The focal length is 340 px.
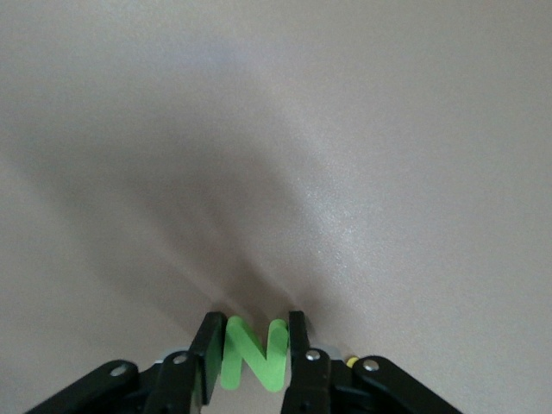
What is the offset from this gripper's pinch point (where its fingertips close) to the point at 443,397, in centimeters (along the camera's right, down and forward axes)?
(9.5, 3.6, 0.4)

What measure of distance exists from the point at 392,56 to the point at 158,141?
0.372 ft

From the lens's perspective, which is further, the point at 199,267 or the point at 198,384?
the point at 199,267

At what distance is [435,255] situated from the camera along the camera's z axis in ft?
0.531

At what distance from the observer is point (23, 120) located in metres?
0.142

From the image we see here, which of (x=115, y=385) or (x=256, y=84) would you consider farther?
(x=256, y=84)

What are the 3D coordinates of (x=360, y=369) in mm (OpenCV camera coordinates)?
(27, 54, 110)

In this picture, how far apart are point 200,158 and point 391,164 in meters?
0.088

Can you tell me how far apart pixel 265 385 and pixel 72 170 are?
12.9cm

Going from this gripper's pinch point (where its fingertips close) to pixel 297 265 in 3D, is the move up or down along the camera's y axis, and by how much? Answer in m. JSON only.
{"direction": "up", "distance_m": 0.033}

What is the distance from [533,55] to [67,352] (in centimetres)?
25.9

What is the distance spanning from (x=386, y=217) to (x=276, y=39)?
0.316ft

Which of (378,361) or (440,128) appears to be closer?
(378,361)

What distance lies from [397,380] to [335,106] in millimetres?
112

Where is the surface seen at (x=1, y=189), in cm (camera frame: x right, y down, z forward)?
(-12.0, -0.8, 14.3)

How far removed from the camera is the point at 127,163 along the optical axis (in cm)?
14.7

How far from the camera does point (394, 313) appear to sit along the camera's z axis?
0.163 metres

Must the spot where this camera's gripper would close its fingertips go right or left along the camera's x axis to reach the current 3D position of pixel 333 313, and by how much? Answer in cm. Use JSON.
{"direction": "right", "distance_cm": 3.7}

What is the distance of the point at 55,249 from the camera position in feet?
0.483

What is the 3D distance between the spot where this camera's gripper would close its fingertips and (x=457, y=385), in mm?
107

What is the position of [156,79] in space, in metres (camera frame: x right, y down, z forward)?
(-0.053, -0.056, 0.145)

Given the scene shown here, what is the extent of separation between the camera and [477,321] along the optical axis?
16.6cm

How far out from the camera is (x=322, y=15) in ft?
0.488

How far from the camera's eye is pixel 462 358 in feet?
0.549

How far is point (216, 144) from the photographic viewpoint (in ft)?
0.490
